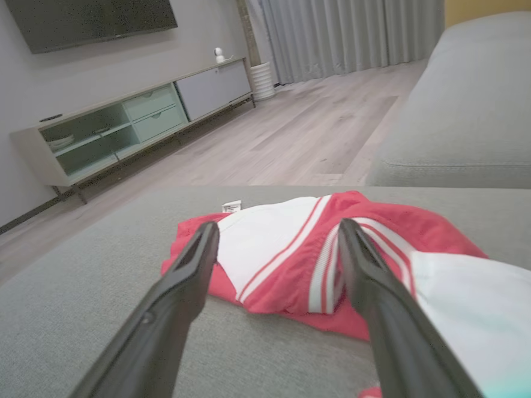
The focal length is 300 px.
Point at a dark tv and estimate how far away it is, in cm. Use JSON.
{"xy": [83, 2], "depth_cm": 190.5}
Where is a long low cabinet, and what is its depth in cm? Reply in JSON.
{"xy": [129, 121], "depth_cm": 197.7}
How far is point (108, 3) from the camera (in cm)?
204.2
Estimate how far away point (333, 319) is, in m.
0.196
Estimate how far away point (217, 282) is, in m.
0.262
